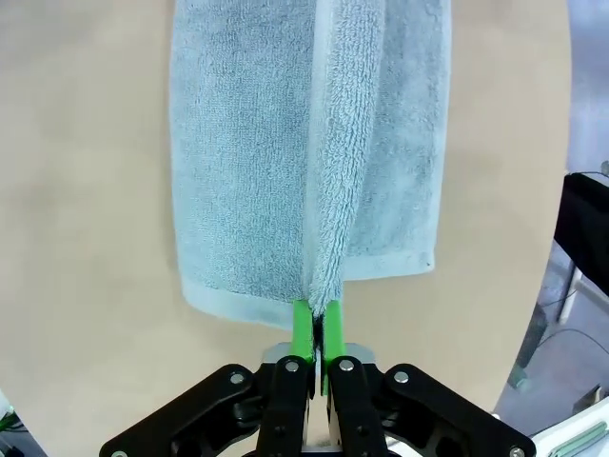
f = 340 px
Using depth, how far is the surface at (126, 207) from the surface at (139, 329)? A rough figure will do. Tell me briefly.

Approximately 10 cm.

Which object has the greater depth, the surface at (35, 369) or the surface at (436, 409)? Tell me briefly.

That would be the surface at (35, 369).

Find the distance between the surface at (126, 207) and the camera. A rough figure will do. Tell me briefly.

Its depth is about 21 cm.

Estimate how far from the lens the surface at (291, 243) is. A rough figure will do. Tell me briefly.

The surface at (291, 243) sits about 21 cm away.

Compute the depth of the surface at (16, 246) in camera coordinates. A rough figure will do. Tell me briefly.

The camera is 21 cm from the surface at (16, 246).

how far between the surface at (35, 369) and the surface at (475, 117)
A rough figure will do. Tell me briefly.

That's roughly 45 cm.

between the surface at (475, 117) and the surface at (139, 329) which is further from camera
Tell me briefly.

The surface at (139, 329) is deeper.

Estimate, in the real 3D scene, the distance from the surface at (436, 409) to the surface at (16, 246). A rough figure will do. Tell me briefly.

My estimate is 30 cm.

